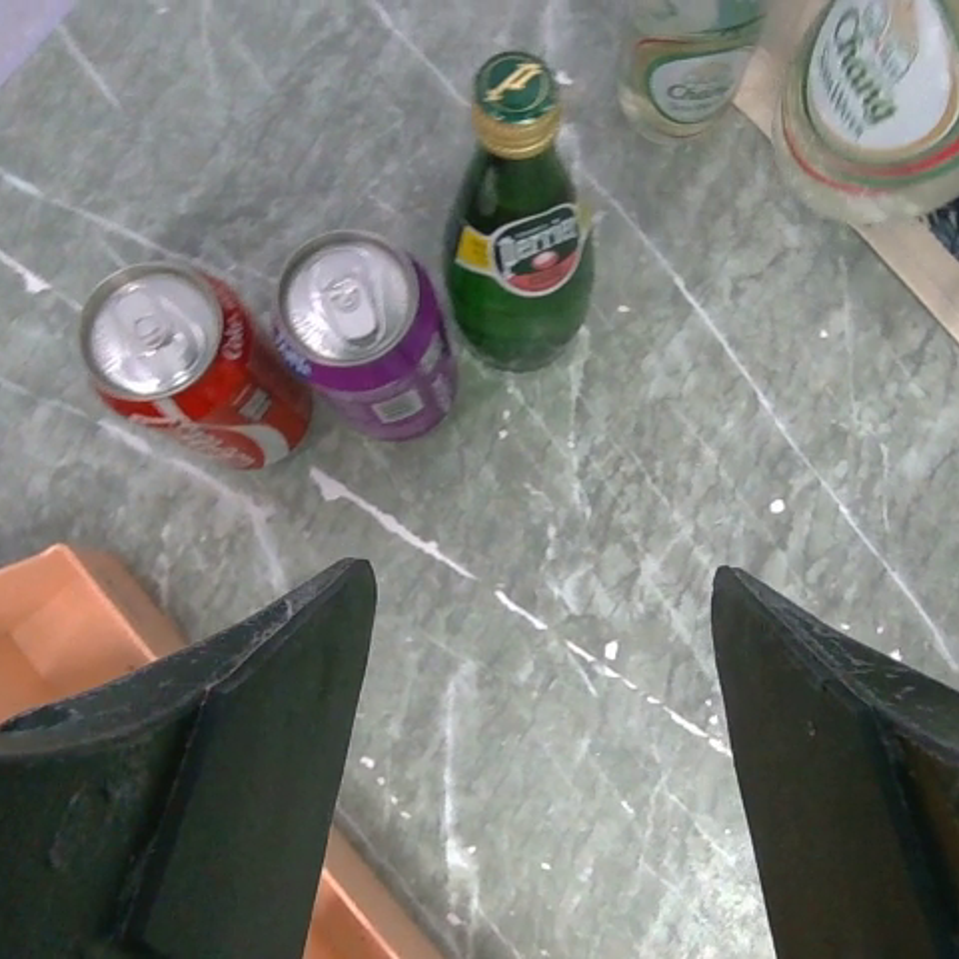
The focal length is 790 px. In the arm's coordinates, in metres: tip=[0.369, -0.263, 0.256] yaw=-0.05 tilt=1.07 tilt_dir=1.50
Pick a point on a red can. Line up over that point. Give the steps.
Red can: pixel (176, 354)
Spot straight below the gripper: (543, 618)
Error right in the picture: about -0.138 m
Error up in the picture: about 0.094 m
Picture right, in the arm's axes = (cos(yaw), sin(yaw)) = (cos(-0.05), sin(-0.05)) = (0.999, -0.050)
Picture up, in the arm's axes = (-sin(yaw), cos(yaw)) = (0.050, 0.999)
Move = error right * picture right + error up * picture up = -0.138 * (0.999, -0.050) + 0.094 * (0.050, 0.999) = (-0.133, 0.101) m
New position = tip + move = (0.369, -0.263) + (-0.133, 0.101) = (0.236, -0.162) m
Length of the move = sqrt((-0.133)^2 + 0.101^2) = 0.167 m
Lined up before the move (within 0.02 m)? 0.167 >= 0.02, so no
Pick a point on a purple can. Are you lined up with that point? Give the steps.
Purple can: pixel (362, 334)
Spot straight below the gripper: (543, 618)
Error right in the picture: about -0.069 m
Error up in the picture: about 0.102 m
Picture right, in the arm's axes = (cos(yaw), sin(yaw)) = (cos(-0.05), sin(-0.05)) = (0.999, -0.050)
Picture up, in the arm's axes = (-sin(yaw), cos(yaw)) = (0.050, 0.999)
Move = error right * picture right + error up * picture up = -0.069 * (0.999, -0.050) + 0.102 * (0.050, 0.999) = (-0.064, 0.105) m
New position = tip + move = (0.369, -0.263) + (-0.064, 0.105) = (0.305, -0.158) m
Length of the move = sqrt((-0.064)^2 + 0.105^2) = 0.123 m
Lined up (within 0.02 m)? 0.123 >= 0.02, so no
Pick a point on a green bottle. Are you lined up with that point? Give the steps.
Green bottle: pixel (518, 240)
Spot straight below the gripper: (543, 618)
Error right in the picture: about -0.011 m
Error up in the picture: about 0.133 m
Picture right, in the arm's axes = (cos(yaw), sin(yaw)) = (cos(-0.05), sin(-0.05)) = (0.999, -0.050)
Picture up, in the arm's axes = (-sin(yaw), cos(yaw)) = (0.050, 0.999)
Move = error right * picture right + error up * picture up = -0.011 * (0.999, -0.050) + 0.133 * (0.050, 0.999) = (-0.004, 0.133) m
New position = tip + move = (0.369, -0.263) + (-0.004, 0.133) = (0.365, -0.130) m
Length of the move = sqrt((-0.004)^2 + 0.133^2) = 0.133 m
Lined up (within 0.02 m)? 0.133 >= 0.02, so no
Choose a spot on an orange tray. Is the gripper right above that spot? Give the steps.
Orange tray: pixel (56, 624)
Spot straight below the gripper: (543, 618)
Error right in the picture: about -0.237 m
Error up in the picture: about -0.003 m
Picture right, in the arm's axes = (cos(yaw), sin(yaw)) = (cos(-0.05), sin(-0.05)) = (0.999, -0.050)
Picture up, in the arm's axes = (-sin(yaw), cos(yaw)) = (0.050, 0.999)
Move = error right * picture right + error up * picture up = -0.237 * (0.999, -0.050) + (-0.003) * (0.050, 0.999) = (-0.237, 0.009) m
New position = tip + move = (0.369, -0.263) + (-0.237, 0.009) = (0.132, -0.254) m
Length of the move = sqrt((-0.237)^2 + 0.009^2) = 0.237 m
Lined up (within 0.02 m)? 0.237 >= 0.02, so no
